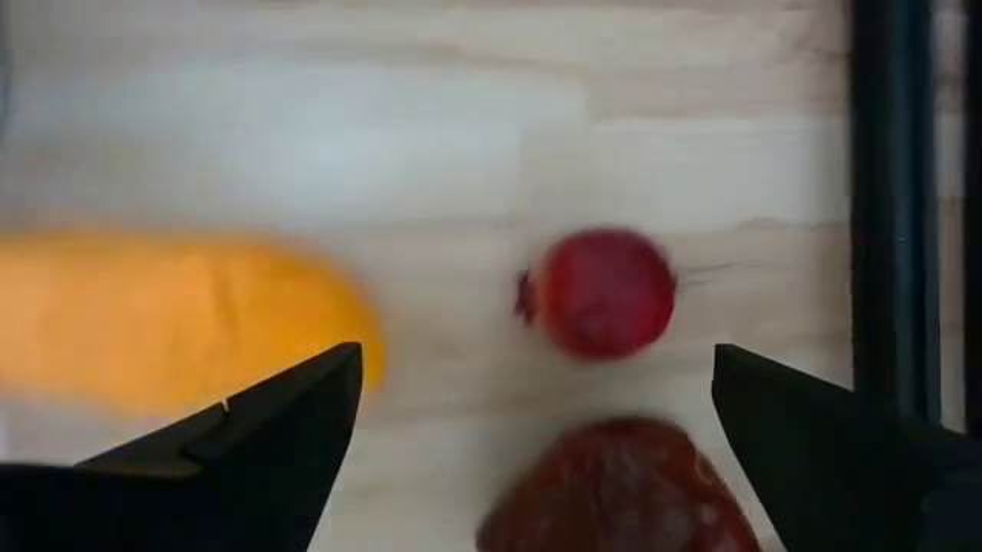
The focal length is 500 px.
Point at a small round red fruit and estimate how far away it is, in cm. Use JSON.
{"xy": [597, 292], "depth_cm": 15.5}
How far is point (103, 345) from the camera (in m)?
0.131
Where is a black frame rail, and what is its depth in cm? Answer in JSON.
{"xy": [889, 200], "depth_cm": 19.8}
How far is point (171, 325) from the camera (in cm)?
13.3
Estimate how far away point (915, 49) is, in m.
0.196
